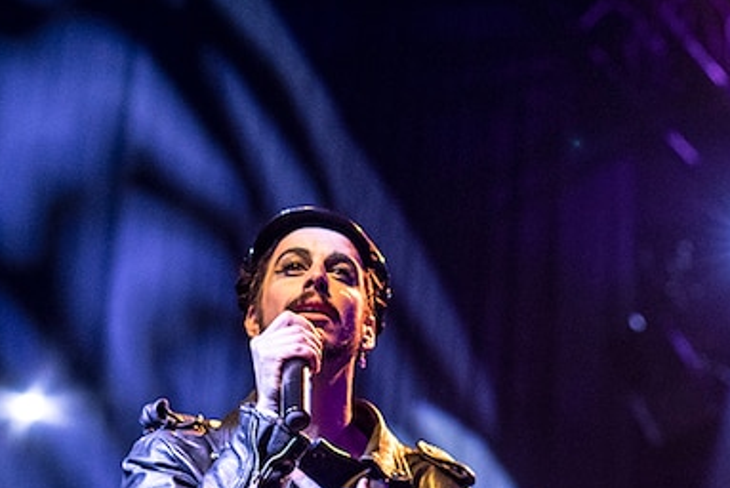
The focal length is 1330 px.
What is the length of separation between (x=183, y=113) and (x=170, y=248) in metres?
0.53

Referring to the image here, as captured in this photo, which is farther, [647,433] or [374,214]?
[647,433]

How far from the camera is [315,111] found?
5.20 meters

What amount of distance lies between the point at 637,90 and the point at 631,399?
1.42 m

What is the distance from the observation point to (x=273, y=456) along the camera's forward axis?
1.76 meters

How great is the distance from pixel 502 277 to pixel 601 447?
2.97 ft

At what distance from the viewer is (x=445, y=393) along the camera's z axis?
5409 millimetres

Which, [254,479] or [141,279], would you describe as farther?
[141,279]

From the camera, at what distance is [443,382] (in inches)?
213

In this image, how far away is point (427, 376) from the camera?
17.6 feet

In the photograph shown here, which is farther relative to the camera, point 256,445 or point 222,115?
point 222,115

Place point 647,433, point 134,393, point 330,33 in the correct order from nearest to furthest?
point 134,393 → point 330,33 → point 647,433

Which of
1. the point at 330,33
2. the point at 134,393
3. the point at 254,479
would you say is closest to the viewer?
the point at 254,479

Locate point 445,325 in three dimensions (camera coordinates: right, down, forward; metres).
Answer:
(0.33, 0.33, 5.51)

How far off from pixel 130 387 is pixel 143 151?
33.6 inches

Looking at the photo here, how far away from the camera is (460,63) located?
19.1 feet

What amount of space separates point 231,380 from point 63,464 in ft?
2.33

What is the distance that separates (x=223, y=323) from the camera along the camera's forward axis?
4.68 metres

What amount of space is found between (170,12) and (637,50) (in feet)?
7.82

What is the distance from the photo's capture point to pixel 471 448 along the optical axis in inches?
213

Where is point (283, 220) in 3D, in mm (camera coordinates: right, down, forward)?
(-145, -42, 2356)

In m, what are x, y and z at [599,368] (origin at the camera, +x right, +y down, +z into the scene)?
(1.06, 0.56, 6.07)

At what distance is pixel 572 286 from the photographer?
607 centimetres
